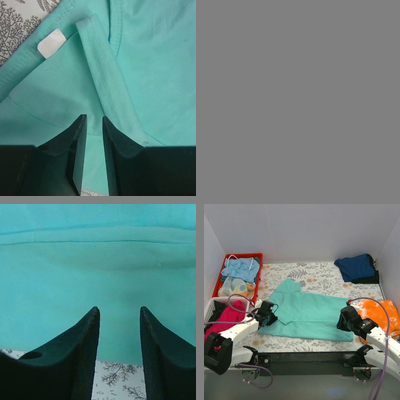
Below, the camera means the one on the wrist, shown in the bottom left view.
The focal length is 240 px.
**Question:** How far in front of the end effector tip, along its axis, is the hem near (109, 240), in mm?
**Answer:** 72mm

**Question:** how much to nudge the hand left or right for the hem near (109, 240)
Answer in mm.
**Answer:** Left 9mm

